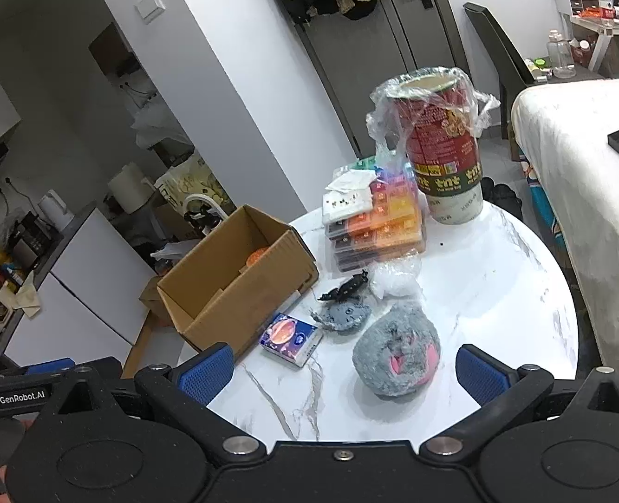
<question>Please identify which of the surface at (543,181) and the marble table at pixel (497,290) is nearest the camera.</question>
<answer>The marble table at pixel (497,290), I think.</answer>
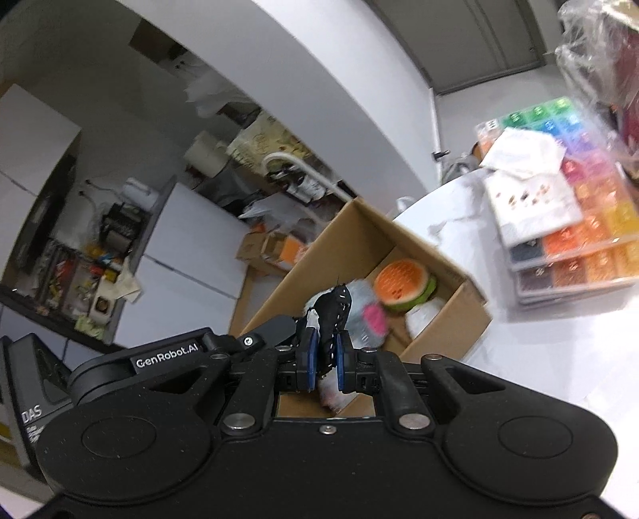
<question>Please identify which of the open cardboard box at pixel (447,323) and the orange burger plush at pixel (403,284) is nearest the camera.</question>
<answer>The open cardboard box, I think.</answer>
